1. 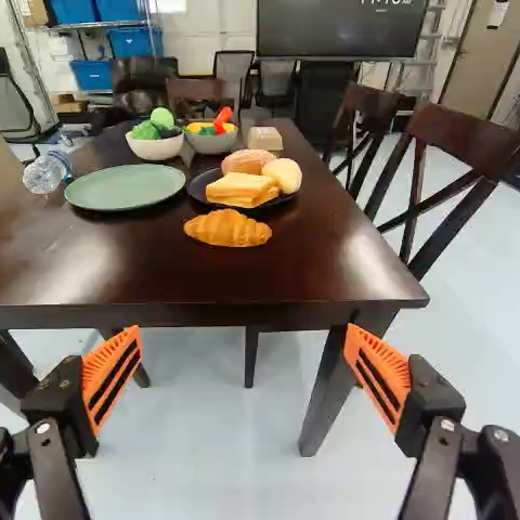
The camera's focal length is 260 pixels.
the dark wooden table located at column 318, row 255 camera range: 39.3 cm.
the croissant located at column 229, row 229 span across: 5.9 cm.
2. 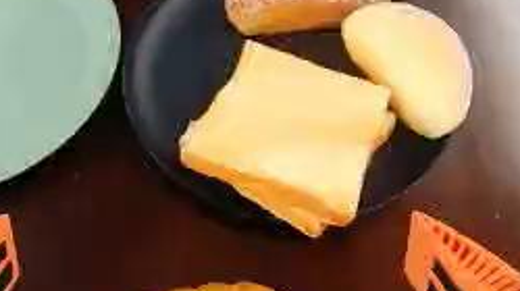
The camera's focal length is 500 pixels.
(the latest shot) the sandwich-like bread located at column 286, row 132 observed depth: 31.7 cm.
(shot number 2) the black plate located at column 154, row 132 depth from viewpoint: 35.8 cm.
